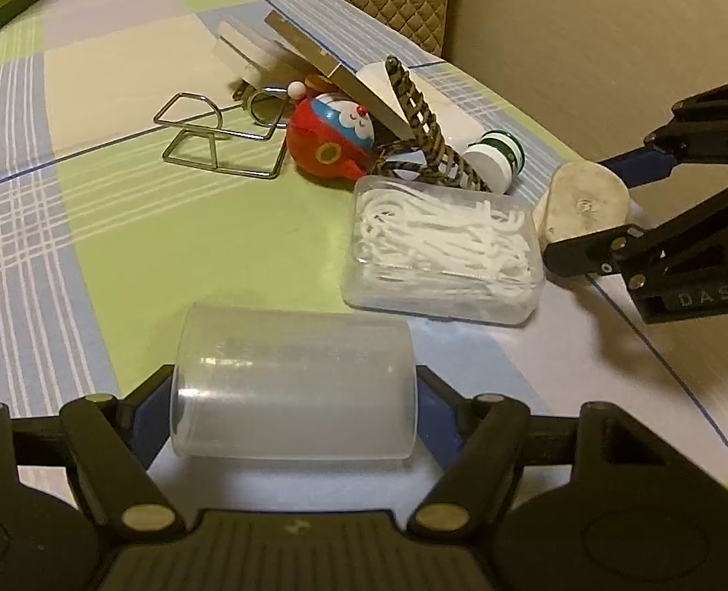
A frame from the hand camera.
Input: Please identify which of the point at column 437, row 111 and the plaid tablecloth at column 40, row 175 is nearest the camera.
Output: The plaid tablecloth at column 40, row 175.
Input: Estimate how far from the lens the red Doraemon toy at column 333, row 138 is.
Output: 0.237 m.
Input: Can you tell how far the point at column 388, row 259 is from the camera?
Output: 0.206 m.
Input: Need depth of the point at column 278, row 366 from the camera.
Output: 0.141 m.
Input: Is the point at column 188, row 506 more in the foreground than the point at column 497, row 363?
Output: Yes.
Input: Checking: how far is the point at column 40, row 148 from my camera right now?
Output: 0.255 m.
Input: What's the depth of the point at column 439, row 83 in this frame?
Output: 0.357 m.
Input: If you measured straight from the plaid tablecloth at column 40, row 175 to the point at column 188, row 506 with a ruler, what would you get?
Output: 0.210 m.
